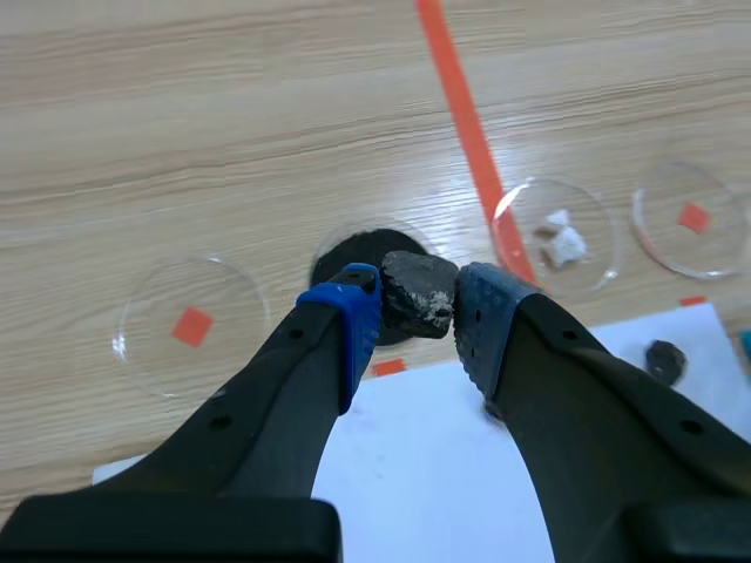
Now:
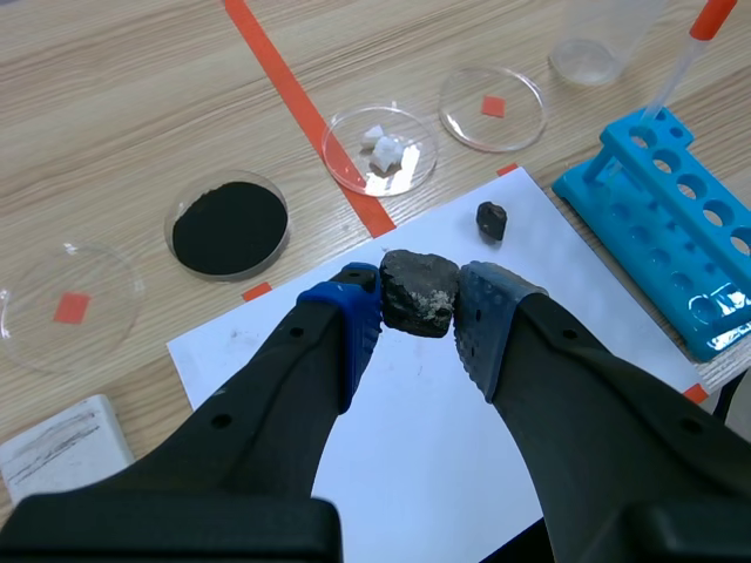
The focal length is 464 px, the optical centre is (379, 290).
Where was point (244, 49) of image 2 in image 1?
[431, 71]
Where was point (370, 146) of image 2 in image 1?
[548, 230]
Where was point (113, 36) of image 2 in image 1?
[295, 19]
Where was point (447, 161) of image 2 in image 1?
[627, 271]
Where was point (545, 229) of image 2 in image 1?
[720, 387]
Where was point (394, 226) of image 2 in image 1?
hidden
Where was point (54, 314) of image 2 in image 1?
[173, 328]
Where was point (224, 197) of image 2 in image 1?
[376, 244]
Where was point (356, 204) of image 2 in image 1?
hidden
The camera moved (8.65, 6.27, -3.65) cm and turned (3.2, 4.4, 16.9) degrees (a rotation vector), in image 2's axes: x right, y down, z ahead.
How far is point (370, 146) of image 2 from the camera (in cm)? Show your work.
Match in image 1: (548, 230)
Lens distortion: small
Corrected for the turn = (548, 230) rotated by (-3.2, -4.4, -16.9) degrees = (488, 217)
Disparity in x = 488 - 370 = 118 px
Pixels from centre = 488 - 379 = 109 px
Depth = (focal length * move right - pixels from centre * move ahead) / disparity = (464 * 8.65 - 109 * (-3.65)) / 118 = (4013.6 - (-397.85)) / 118 = 4411.45 / 118 = 37.4 cm
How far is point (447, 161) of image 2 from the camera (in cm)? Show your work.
Match in image 1: (627, 271)
Lens distortion: small
Corrected for the turn = (627, 271) rotated by (-3.2, -4.4, -16.9) degrees = (571, 233)
Disparity in x = 571 - 447 = 124 px
Pixels from centre = 571 - 379 = 192 px
Depth = (focal length * move right - pixels from centre * move ahead) / disparity = (464 * 8.65 - 192 * (-3.65)) / 124 = (4013.6 - (-700.8)) / 124 = 4714.4 / 124 = 38.0 cm
